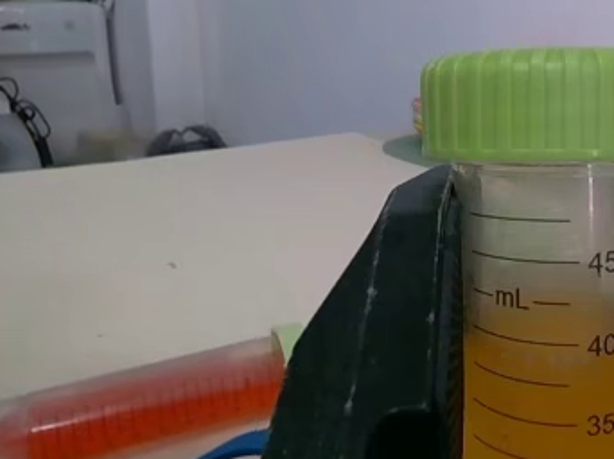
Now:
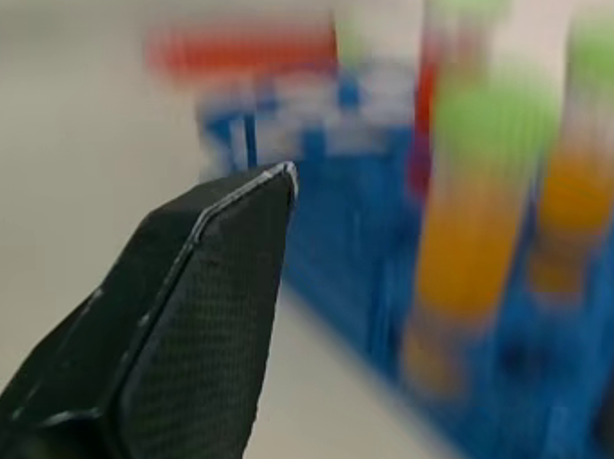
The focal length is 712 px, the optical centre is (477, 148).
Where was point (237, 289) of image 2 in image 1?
on the gripper
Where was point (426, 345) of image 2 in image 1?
out of view
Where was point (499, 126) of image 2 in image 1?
out of view
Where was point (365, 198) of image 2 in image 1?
out of view
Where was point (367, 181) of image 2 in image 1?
out of view
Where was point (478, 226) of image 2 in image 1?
out of view
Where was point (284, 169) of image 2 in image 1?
on the gripper
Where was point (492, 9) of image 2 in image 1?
hidden
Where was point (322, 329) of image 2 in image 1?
out of view
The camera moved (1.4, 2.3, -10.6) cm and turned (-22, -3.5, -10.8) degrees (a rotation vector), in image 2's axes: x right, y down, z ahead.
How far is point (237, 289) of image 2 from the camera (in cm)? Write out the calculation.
Same point in image 1: it moves with the camera, so can't triangulate
Estimated depth ≈ 7.9 cm
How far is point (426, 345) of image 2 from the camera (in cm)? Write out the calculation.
Same point in image 1: out of view, so can't triangulate
Estimated depth ≈ 22.7 cm
